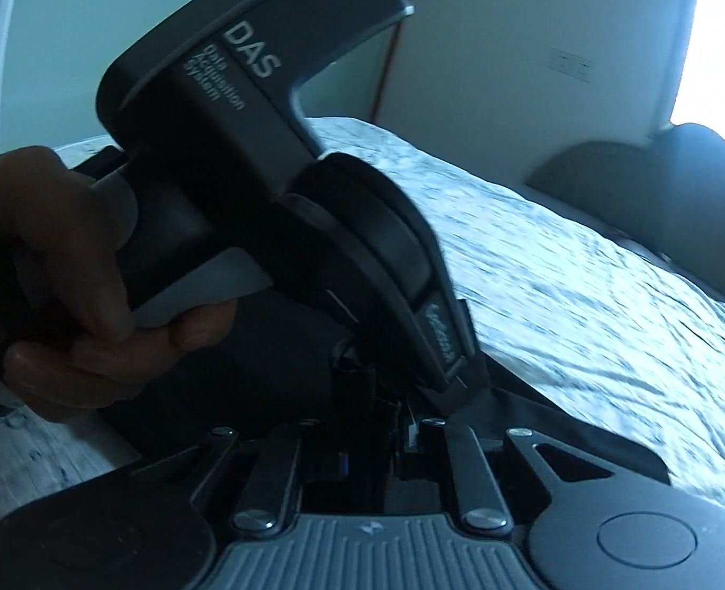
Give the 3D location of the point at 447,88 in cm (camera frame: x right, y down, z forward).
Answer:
(34.8, -85.9, 146.8)

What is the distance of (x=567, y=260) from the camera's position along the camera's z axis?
1.788ft

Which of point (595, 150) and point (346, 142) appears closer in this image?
point (346, 142)

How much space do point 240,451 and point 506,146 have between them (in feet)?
5.246

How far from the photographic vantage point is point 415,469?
89mm

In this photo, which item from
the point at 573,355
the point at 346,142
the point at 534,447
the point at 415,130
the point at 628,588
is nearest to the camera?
the point at 628,588

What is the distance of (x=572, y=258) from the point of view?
1.829 ft

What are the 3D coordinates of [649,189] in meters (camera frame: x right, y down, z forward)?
(1.047, -0.401, 1.146)

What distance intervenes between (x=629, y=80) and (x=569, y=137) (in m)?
0.362

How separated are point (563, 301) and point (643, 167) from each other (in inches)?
47.01

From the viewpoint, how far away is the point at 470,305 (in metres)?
0.339

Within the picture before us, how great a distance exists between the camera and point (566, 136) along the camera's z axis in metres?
1.288

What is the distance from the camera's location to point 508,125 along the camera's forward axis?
4.575 ft

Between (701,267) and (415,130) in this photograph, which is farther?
(415,130)

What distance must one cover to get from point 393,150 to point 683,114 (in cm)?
121.7

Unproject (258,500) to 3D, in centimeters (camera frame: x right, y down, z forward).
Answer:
(-1.8, 3.5, 6.1)

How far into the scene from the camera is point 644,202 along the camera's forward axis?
45.84 inches

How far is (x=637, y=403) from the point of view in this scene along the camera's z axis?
0.876 feet

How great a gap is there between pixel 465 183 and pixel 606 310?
1.391 ft

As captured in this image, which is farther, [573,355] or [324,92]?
[324,92]

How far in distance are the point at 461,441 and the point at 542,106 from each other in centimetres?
159.1

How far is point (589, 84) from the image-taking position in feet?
3.863

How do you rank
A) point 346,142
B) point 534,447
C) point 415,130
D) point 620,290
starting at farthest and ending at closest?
point 415,130 > point 346,142 > point 620,290 > point 534,447
